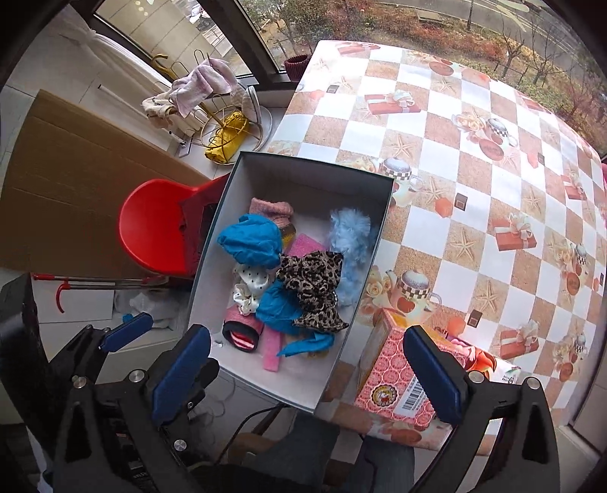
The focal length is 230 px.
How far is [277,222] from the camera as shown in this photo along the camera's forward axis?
32.2 cm

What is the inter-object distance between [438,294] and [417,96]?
0.351 m

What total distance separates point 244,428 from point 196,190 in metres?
1.097

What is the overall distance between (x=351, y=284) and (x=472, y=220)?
21.5 cm

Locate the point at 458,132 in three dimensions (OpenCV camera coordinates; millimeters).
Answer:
(263, -219, 297)

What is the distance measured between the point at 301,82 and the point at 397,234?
1.208 ft

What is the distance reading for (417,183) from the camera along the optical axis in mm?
315

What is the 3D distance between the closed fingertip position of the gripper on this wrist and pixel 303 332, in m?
0.177

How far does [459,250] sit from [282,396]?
0.314 meters

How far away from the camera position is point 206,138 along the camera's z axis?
1090 millimetres

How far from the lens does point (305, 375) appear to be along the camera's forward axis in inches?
12.78

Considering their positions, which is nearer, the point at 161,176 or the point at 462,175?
the point at 462,175

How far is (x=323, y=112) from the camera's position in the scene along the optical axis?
1.196 ft

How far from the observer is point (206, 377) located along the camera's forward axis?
0.130 m

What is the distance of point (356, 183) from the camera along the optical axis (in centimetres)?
28.2

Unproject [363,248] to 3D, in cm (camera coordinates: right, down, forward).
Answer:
(7.6, -1.3, 30.3)

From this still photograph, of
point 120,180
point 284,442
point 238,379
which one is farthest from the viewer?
point 120,180

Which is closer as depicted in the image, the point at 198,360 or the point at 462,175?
the point at 198,360

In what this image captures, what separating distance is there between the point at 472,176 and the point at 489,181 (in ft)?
0.108

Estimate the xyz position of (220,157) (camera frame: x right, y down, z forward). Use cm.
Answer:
(-42.3, -50.0, 102.3)

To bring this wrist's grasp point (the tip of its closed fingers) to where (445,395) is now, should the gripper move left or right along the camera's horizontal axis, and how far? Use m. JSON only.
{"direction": "right", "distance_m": 0.053}

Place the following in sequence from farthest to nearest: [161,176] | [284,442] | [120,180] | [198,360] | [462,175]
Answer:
[161,176] → [120,180] → [284,442] → [462,175] → [198,360]

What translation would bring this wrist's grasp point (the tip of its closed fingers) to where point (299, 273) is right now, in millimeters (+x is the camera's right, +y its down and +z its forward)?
(-8, -19, 143)

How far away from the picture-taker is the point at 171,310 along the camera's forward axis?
1.053 meters

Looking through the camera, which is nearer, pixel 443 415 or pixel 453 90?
pixel 443 415

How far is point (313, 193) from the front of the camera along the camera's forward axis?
0.355m

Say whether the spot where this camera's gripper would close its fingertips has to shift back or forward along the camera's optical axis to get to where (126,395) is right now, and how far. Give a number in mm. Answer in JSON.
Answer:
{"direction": "back", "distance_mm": 75}
